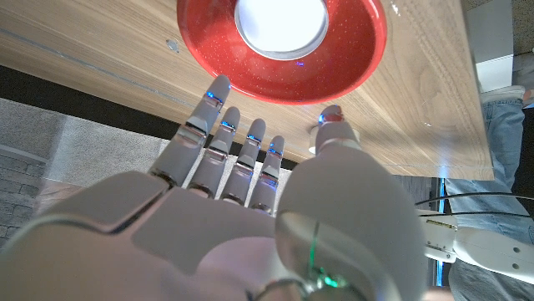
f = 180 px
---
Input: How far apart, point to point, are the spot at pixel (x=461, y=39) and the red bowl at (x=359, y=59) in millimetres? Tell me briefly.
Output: I get 106 mm.
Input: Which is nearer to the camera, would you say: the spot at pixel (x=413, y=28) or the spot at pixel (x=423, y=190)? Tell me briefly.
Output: The spot at pixel (x=413, y=28) is closest.
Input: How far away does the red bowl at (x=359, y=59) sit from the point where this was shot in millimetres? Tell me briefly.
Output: Depth: 162 mm.
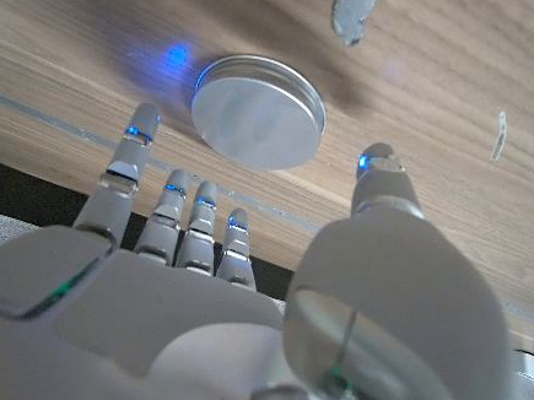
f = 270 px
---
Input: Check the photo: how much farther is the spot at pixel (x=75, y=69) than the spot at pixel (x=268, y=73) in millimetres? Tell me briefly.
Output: The spot at pixel (x=75, y=69) sits 39 mm further back.
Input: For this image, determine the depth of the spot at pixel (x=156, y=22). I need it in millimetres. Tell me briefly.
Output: 134 mm.
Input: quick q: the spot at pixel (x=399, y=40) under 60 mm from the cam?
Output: no
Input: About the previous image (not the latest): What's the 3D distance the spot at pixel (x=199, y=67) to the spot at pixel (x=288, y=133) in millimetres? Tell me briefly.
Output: It's about 319 mm.
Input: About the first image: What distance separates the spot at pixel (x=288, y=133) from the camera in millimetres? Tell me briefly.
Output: Maybe 551 mm.
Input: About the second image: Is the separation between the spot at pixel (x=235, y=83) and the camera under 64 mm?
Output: no
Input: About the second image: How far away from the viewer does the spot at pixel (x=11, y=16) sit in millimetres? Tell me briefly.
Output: That's 150 mm.
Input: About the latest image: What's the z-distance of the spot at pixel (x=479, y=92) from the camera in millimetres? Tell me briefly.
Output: 132 mm from the camera.
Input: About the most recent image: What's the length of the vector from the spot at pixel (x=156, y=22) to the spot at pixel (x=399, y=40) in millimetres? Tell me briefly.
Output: My estimate is 114 mm.
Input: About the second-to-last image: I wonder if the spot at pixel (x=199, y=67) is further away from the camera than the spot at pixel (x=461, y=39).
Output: yes
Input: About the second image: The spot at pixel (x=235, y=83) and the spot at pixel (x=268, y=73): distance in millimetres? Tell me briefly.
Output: Roughly 18 mm in a straight line.
